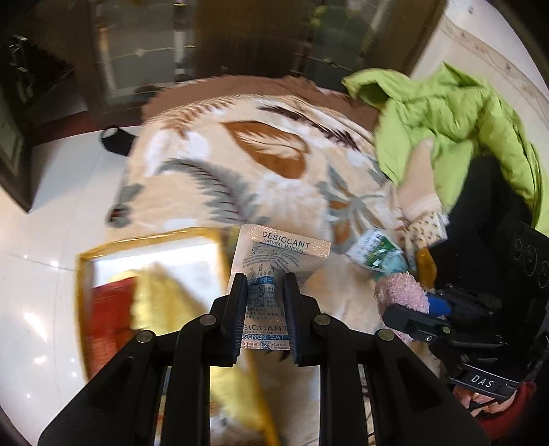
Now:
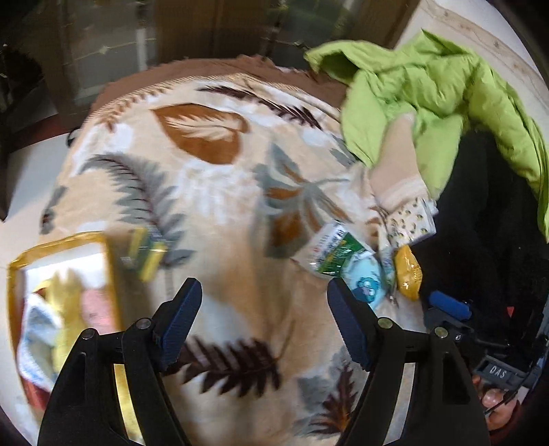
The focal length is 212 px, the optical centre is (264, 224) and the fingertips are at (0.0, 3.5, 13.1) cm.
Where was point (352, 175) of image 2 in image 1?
[384, 191]
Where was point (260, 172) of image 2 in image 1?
[323, 188]
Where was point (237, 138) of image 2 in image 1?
[303, 157]
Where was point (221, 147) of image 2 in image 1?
[291, 164]
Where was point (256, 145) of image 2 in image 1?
[317, 165]
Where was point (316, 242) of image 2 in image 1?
[362, 243]
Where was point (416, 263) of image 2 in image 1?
[432, 261]
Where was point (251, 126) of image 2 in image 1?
[310, 148]
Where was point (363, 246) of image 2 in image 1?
[395, 246]
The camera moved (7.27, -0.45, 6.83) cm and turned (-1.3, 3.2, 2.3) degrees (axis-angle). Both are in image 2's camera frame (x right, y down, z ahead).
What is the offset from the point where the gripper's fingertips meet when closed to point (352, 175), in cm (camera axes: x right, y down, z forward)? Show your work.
In image 1: (384, 191)
Lens distortion: too large to triangulate
Depth by eye ≈ 28.2 cm
Right of the camera ≈ 12.7 cm
Down from the camera ≈ -7.2 cm
Offset = (right, down, depth) − fingertips = (12.7, -7.2, 28.2) − (0.0, 3.5, 13.1) = (12.7, -10.7, 15.1) cm
If I closed now, would that point be between the fingertips? no
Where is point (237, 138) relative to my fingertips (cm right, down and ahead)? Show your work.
In image 1: (303, 157)
Lens distortion: too large to triangulate
Depth by eye ≈ 25.5 cm
Right of the camera ≈ -3.4 cm
Down from the camera ≈ -11.1 cm
Offset = (right, down, depth) − fingertips = (-3.4, -11.1, 25.5) − (0.0, 3.5, 13.1) = (-3.4, -14.6, 12.4) cm
If I closed now, would that point be between the fingertips? no
